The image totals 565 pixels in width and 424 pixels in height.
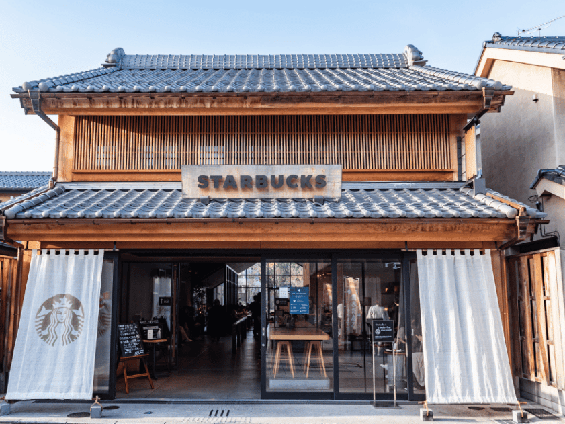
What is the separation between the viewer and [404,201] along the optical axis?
8.12m

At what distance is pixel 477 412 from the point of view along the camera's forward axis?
767 cm

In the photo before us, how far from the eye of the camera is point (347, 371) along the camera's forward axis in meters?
8.08

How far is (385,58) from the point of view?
40.1 ft

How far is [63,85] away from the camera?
878 centimetres

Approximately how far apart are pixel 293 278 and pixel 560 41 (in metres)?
7.71

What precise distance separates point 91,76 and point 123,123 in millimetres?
1815

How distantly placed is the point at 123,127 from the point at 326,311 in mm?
5257

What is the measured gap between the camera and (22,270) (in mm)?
8313

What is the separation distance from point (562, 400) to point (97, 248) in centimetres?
763

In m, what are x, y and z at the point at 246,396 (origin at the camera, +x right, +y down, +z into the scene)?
(-0.63, 3.17, 8.31)

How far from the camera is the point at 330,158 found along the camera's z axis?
943cm

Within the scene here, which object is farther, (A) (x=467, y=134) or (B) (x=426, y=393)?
(A) (x=467, y=134)

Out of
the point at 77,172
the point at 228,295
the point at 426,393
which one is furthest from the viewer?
the point at 228,295

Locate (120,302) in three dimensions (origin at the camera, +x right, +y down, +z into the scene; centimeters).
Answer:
(-314, 175, 924)

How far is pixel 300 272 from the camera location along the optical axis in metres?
8.40

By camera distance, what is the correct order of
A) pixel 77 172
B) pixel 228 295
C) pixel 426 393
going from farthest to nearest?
pixel 228 295, pixel 77 172, pixel 426 393

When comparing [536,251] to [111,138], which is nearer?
[536,251]

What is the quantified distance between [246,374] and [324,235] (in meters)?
4.31

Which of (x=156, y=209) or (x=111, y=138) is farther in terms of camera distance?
(x=111, y=138)

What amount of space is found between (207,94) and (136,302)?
17.4ft

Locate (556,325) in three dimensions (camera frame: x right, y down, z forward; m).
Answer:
(4.01, 1.66, 7.27)

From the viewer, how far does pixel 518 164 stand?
11313 mm
